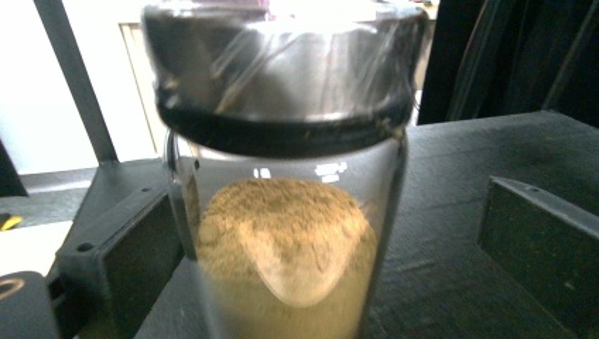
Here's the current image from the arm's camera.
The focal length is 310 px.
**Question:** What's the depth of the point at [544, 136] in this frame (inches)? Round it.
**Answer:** Looks like 22 inches.

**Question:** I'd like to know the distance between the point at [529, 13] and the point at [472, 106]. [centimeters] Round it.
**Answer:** Around 34 centimeters.

